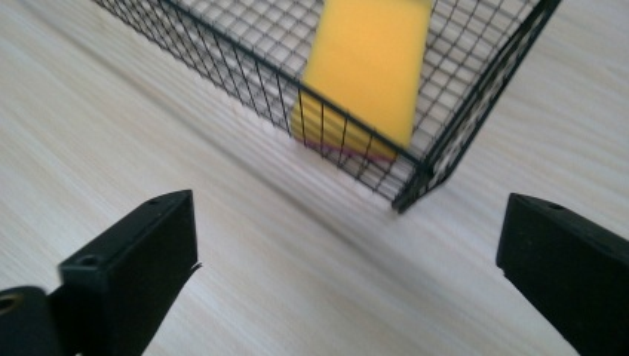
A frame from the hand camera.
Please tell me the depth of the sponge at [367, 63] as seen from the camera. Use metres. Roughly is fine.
Estimated at 0.19 m.

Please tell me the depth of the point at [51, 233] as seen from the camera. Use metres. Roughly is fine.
Estimated at 0.20 m.

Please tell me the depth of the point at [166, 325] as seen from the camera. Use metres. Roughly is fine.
Estimated at 0.18 m.

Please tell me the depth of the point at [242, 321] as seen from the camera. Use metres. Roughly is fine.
Estimated at 0.18 m.

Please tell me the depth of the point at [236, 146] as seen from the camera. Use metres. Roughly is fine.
Estimated at 0.21 m.

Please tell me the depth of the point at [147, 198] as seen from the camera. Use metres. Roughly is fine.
Estimated at 0.21 m.

